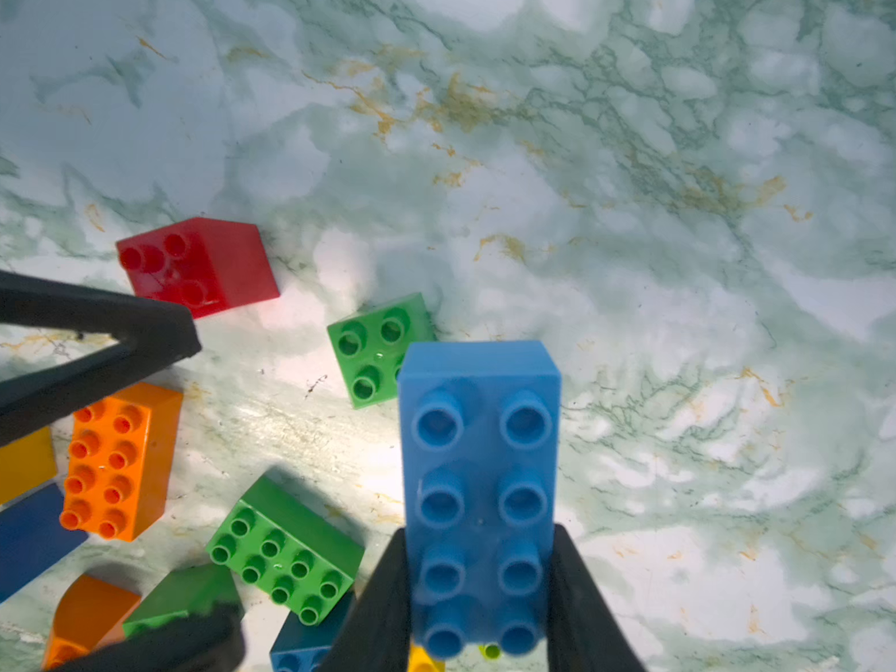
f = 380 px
**Question:** Suppose a depth sensor's output is colored so far things are bright and near things are dark. Which of the orange brick at <126, 429> or the blue oblong lego brick at <482, 463> shows up darker?
**Answer:** The blue oblong lego brick.

**Question:** To get the yellow brick at <7, 472> sliding toward the blue oblong lego brick at <482, 463>, which side of it do I hit, right or left, camera view?
**Answer:** Left.

**Question:** If y counts upward from the bottom of the image, does max(y of the orange brick at <126, 429>, y of the lime brick at <275, 542>) equal the y of the orange brick at <126, 429>?
**Answer:** Yes.

**Question:** Which way, left or right in the camera's view, would the orange brick at <126, 429> move if kicked on the side turned away from the lime brick at <275, 542>?
**Answer:** Right.

**Question:** Suppose something hits the blue oblong lego brick at <482, 463> on the side opposite the lime brick at <275, 542>. Does the blue oblong lego brick at <482, 463> move right or left in the image?
**Answer:** Left.

**Question:** Which way should a virtual pan shift the view, right or left, so that the yellow brick at <7, 472> drifts toward the edge?
**Answer:** Right.

